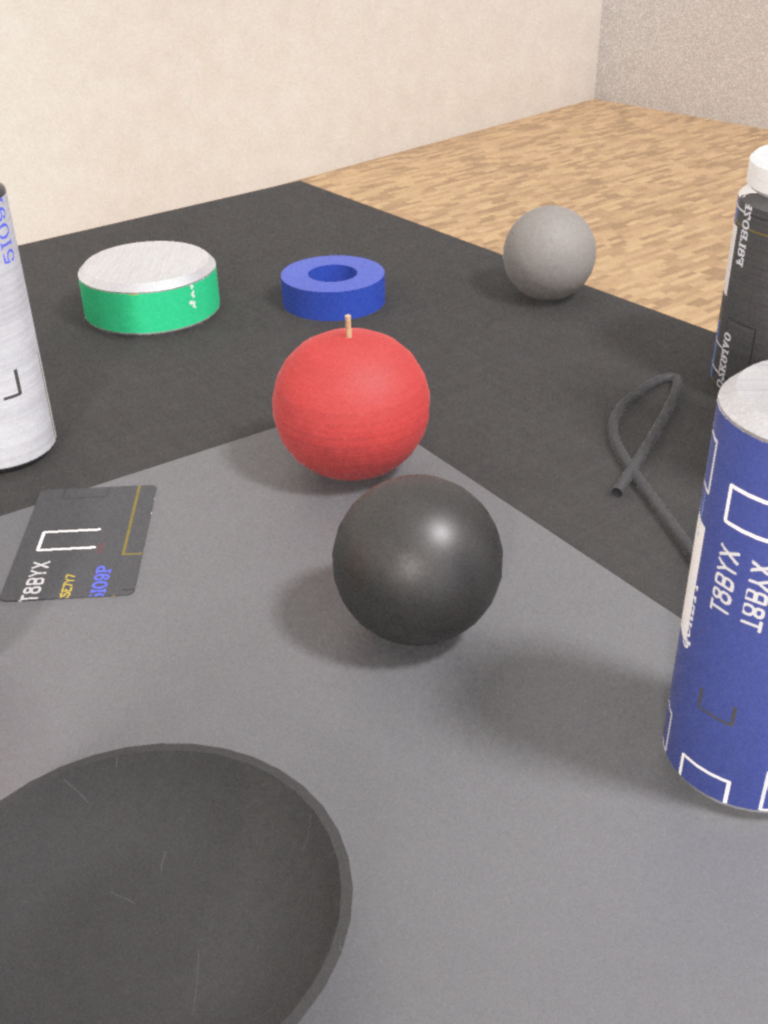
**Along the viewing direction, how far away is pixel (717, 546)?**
30.2 cm

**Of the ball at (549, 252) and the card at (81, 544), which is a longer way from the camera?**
the ball

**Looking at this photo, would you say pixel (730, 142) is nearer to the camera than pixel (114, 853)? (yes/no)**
no

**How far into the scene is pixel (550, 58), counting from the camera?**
381.3 cm

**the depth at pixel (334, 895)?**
29.2 cm

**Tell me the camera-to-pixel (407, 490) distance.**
38.6 cm

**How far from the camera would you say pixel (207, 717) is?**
38.1 cm

